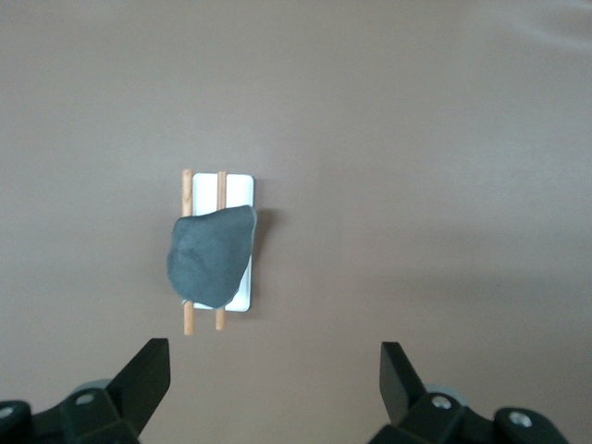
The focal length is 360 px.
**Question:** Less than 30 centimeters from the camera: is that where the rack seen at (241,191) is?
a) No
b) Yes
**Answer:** a) No

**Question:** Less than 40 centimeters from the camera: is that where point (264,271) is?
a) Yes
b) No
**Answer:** b) No

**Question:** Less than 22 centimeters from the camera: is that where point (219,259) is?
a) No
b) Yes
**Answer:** a) No

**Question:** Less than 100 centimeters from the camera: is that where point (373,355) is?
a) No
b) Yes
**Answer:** b) Yes

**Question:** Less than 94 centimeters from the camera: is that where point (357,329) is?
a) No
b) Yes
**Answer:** b) Yes

